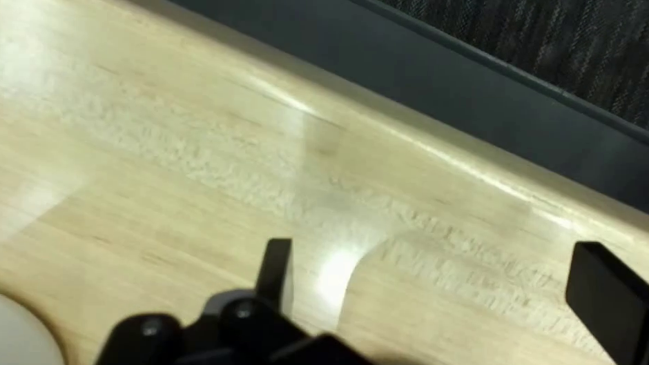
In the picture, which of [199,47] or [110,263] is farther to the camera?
[110,263]

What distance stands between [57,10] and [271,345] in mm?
164

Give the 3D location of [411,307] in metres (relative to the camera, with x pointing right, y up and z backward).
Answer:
(0.036, -0.052, -0.209)

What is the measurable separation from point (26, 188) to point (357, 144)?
14.6cm

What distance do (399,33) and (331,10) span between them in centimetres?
15.7

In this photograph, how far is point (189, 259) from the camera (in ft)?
0.723

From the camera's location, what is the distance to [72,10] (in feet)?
0.643

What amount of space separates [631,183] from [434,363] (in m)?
1.087

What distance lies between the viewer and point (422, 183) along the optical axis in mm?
191

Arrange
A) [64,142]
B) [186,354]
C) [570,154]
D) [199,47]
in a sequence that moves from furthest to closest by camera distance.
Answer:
[570,154], [64,142], [199,47], [186,354]

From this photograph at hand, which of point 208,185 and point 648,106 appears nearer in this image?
point 208,185

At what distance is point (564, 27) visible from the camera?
1025mm

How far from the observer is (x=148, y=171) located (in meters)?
0.210

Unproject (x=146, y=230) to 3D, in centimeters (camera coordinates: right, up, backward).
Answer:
(-7.6, -2.1, -21.9)

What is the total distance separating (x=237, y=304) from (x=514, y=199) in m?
0.118

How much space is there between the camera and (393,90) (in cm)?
115.6

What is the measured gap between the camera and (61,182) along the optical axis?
21.9 centimetres

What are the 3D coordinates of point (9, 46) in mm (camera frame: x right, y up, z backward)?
(-123, 53, -204)

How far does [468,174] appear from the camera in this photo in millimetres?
186

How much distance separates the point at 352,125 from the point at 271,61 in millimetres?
40

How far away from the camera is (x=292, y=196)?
0.663 ft

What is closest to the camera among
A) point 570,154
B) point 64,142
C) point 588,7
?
point 64,142

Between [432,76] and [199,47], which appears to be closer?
[199,47]
